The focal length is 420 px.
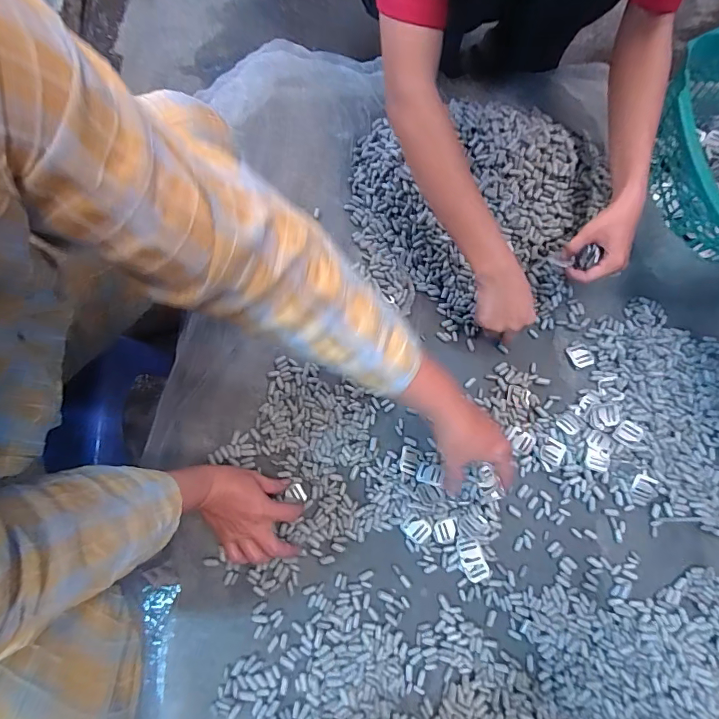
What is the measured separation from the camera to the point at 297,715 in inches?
19.56

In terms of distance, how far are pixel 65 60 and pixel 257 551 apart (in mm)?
469

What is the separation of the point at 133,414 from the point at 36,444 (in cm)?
44.4

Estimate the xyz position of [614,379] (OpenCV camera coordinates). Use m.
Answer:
(0.369, 0.029, 0.607)

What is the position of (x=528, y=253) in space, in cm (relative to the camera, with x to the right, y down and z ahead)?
(25.3, -15.9, 62.9)

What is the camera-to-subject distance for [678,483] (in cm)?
57.1

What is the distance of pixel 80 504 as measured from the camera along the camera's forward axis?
32.5 centimetres

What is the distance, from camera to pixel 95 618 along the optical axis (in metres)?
0.313

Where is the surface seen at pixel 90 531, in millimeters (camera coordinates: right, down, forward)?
(-204, 131, 319)

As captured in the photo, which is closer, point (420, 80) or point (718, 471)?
point (420, 80)

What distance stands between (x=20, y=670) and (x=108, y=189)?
0.302 meters

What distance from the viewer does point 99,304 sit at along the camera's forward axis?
16.83 inches

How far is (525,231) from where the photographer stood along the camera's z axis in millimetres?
625

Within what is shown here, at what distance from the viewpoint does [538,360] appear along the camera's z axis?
63.2 cm

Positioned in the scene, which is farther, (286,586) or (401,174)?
(401,174)

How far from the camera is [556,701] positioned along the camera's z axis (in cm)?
51.2

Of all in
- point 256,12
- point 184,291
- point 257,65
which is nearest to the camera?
point 184,291

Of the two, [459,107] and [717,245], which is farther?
[459,107]

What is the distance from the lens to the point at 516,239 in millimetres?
621

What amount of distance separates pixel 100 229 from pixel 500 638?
0.616 metres

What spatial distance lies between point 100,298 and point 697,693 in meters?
0.812

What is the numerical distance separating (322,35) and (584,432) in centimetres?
97.3

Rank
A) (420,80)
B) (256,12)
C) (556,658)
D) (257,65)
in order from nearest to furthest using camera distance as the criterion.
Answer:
(420,80) < (556,658) < (257,65) < (256,12)
